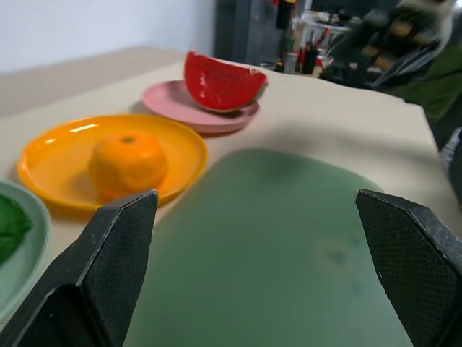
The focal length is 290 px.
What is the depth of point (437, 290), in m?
0.061
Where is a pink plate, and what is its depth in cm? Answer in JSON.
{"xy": [167, 99], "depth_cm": 49.3}
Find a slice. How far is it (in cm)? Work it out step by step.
Location: (221, 87)
Endpoints: (215, 111), (228, 64)
Size in pixels = √((228 − 215)² + (111 − 64)²) = 49 px
Real size ≈ 7.9 cm
Depth = focal length × real size ÷ size in pixels = 290 × 7.9 ÷ 49 = 46.8 cm
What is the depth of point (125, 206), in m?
0.076
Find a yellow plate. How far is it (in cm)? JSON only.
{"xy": [52, 165], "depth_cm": 29.6}
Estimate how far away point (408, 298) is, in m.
0.071
